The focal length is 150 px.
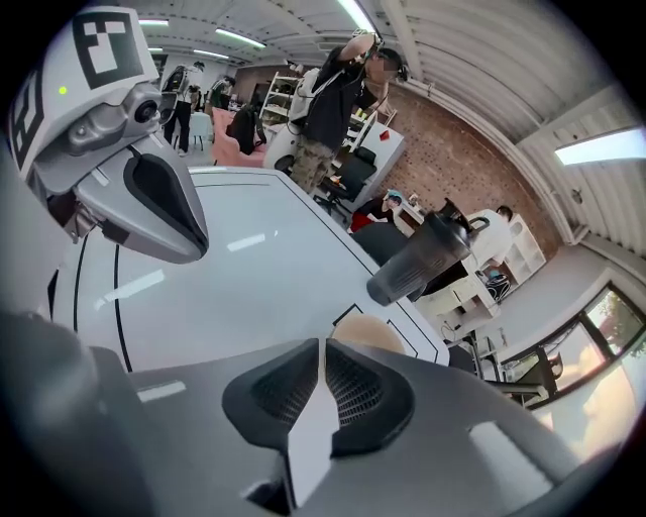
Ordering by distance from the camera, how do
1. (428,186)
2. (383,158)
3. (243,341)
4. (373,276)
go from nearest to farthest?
(243,341) → (373,276) → (383,158) → (428,186)

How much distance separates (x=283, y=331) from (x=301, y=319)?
31 millimetres

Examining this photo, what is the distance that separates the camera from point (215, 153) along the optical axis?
134.0 centimetres

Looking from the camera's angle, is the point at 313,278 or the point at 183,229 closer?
the point at 183,229

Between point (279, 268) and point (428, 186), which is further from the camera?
point (428, 186)

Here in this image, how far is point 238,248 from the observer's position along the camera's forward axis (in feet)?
0.76

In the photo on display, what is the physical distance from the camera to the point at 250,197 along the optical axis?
1.104 ft

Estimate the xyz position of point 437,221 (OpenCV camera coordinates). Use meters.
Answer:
(0.166, -0.058, 0.186)

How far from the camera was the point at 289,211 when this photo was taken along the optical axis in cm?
36.6

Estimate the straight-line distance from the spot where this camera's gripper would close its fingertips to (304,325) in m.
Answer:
0.10

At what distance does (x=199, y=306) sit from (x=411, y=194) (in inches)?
124.40

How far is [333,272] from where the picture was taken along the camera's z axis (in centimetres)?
29.5

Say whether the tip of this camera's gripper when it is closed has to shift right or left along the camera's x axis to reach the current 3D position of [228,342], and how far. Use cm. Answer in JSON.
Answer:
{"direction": "left", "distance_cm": 9.9}

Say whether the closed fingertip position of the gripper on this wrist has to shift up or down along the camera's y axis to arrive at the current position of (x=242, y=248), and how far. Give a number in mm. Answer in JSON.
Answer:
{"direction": "up", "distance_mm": 75}

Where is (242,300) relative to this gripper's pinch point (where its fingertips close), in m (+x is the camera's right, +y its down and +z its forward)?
(-0.098, -0.003, 0.077)

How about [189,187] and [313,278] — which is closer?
[189,187]

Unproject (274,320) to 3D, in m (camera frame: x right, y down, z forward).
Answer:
(-0.063, 0.076, 0.187)

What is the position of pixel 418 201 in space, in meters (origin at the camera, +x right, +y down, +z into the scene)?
(1.734, -1.102, 2.402)

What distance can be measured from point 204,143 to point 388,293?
3.95 meters

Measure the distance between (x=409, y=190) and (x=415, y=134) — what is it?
1030 mm

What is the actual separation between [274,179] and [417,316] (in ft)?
1.89

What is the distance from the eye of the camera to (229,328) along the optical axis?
15.4cm

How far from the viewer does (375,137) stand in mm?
1888

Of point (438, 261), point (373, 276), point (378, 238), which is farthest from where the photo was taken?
point (378, 238)

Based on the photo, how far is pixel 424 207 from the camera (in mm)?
2374

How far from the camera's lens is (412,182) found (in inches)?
92.06

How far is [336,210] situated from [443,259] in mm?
2388
